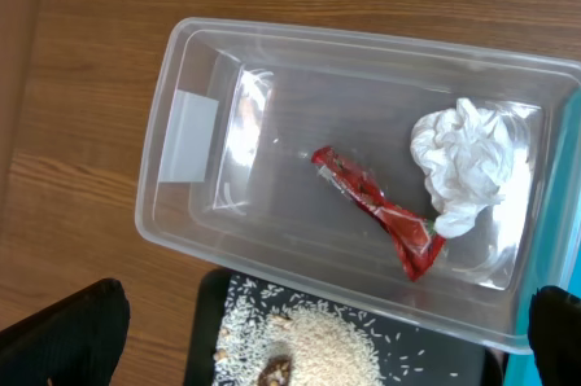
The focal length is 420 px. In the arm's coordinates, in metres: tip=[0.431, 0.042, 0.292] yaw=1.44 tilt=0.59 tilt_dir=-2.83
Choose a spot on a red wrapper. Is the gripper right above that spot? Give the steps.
Red wrapper: pixel (416, 242)
Where the gripper would land: (417, 217)
Error right in the picture ≈ -0.001 m
Error up in the picture ≈ -0.021 m
Picture right, in the arm's axes = (cos(yaw), sin(yaw)) = (cos(1.44), sin(1.44)) = (0.130, 0.991)
Picture up, in the arm's axes = (-sin(yaw), cos(yaw)) = (-0.991, 0.130)
Move = error right × picture right + error up × picture up = -0.001 × (0.130, 0.991) + (-0.021) × (-0.991, 0.130) = (0.021, -0.004) m
Target = tip + move = (0.431, 0.042) + (0.021, -0.004) = (0.452, 0.038) m
Distance to move = √(0.021² + (-0.004)²) = 0.021 m
Lined up (within 0.02 m)? 0.021 ≥ 0.02, so no
